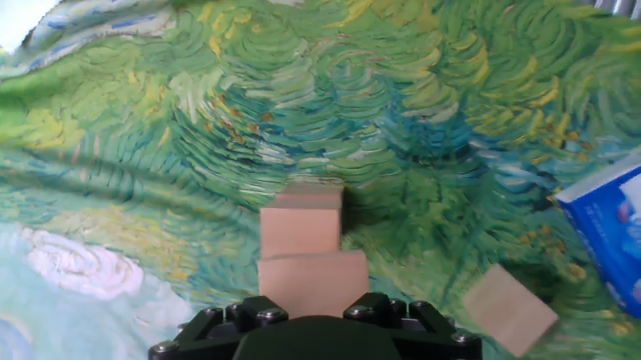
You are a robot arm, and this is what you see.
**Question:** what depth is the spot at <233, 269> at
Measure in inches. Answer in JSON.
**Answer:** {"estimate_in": 20.6}

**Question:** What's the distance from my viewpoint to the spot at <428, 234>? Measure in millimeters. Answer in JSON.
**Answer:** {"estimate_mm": 503}

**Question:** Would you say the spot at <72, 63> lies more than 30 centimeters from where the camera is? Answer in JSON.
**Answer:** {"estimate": true}

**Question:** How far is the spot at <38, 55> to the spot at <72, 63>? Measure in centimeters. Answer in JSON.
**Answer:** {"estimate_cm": 4.0}

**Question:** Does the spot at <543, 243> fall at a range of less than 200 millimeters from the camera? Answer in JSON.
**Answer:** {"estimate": false}

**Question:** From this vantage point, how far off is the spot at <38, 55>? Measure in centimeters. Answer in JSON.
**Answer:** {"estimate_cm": 51.8}

